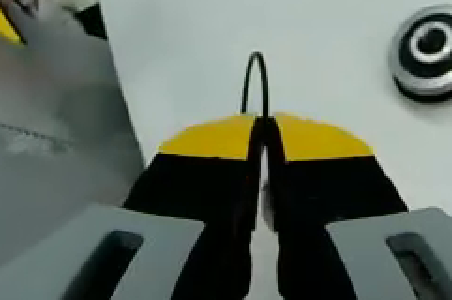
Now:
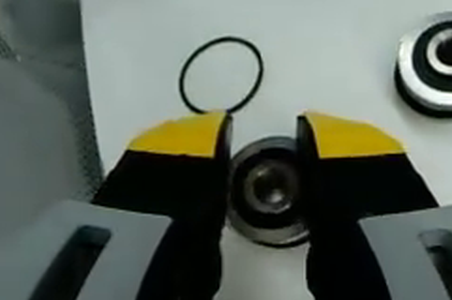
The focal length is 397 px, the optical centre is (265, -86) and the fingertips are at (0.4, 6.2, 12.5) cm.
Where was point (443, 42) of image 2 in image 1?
[423, 35]
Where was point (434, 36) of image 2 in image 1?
[414, 32]
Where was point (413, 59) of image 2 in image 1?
[399, 54]
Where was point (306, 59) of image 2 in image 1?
[314, 71]
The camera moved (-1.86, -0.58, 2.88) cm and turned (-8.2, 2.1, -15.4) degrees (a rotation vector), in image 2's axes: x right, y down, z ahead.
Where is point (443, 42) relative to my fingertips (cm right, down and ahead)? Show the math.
Match in image 1: (423, 35)
Lens distortion: too large to triangulate
Depth by eye ≈ 13.3 cm
Right of the camera ≈ 6.7 cm
Down from the camera ≈ 4.8 cm
From the fingertips = (right, down, depth) - fingertips = (6.7, 4.8, 13.3) - (0.4, 6.2, 12.5) = (6.3, -1.4, 0.8) cm
Between the fingers? no
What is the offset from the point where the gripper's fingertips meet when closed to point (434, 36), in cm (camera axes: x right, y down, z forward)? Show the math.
Match in image 1: (414, 32)
Lens distortion: too large to triangulate
Depth by eye ≈ 13.7 cm
Right of the camera ≈ 6.4 cm
Down from the camera ≈ 4.7 cm
From the fingertips = (right, down, depth) - fingertips = (6.4, 4.7, 13.7) - (0.4, 6.2, 12.5) = (6.0, -1.5, 1.2) cm
Between the fingers? no
